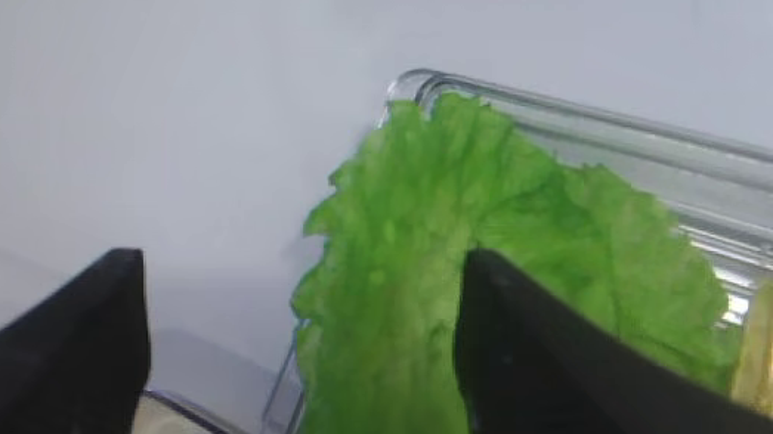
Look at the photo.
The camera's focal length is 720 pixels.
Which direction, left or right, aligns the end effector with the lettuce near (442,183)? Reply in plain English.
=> Easy: right.
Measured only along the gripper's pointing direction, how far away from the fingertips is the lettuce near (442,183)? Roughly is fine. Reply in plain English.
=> Estimated 8 centimeters.
